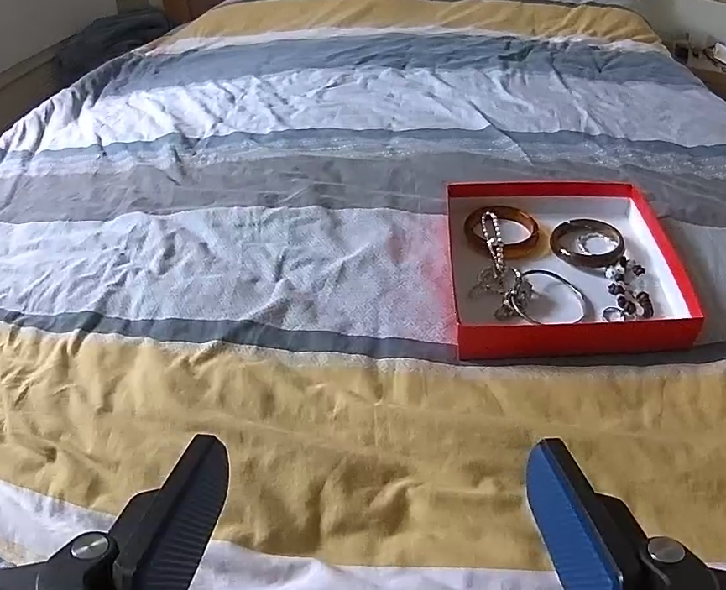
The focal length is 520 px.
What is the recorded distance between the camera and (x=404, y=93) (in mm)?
878

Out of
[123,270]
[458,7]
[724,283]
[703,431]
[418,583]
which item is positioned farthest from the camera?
[458,7]

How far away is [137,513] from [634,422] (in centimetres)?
34.3

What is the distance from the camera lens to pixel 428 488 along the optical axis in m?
0.31

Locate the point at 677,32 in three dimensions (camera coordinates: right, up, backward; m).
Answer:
(1.243, 1.064, -1.592)

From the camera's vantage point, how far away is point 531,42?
117.6 centimetres

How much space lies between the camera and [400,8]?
135.2 centimetres

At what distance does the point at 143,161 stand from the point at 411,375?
1.975 ft

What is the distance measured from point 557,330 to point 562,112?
0.56 meters

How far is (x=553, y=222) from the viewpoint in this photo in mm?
510

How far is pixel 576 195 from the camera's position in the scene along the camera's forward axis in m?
0.51

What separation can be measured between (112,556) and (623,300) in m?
0.43

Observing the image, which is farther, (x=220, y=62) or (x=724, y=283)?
(x=220, y=62)

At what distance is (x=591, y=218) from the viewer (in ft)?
1.68

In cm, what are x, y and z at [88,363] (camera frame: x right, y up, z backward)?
(-24.8, -6.0, -41.8)

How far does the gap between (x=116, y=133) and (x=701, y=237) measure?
96.6 cm

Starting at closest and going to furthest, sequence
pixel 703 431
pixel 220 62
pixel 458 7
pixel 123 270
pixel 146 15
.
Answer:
pixel 703 431, pixel 123 270, pixel 220 62, pixel 458 7, pixel 146 15

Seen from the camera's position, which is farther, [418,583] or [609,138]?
[609,138]

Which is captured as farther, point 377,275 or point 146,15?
point 146,15

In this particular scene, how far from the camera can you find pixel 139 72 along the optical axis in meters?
1.29

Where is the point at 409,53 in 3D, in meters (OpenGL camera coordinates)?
(0.102, 0.552, -1.088)

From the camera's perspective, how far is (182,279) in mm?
497

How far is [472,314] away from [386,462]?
0.516 ft
